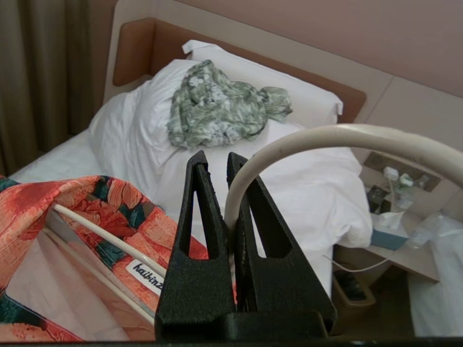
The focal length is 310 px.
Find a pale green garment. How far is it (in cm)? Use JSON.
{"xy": [220, 108], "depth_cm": 99.0}
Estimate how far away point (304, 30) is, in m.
1.428
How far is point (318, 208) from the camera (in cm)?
102.5
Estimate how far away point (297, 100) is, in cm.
133.0
